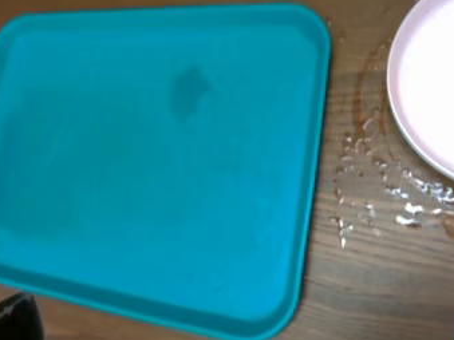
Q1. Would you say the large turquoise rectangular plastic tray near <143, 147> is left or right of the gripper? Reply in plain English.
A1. The large turquoise rectangular plastic tray near <143, 147>? left.

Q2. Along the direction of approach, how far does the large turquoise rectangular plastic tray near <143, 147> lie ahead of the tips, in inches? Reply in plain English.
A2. Roughly 12.9 inches ahead of the tips.

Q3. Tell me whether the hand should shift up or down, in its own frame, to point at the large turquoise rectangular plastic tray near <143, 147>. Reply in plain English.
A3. Move the gripper down.

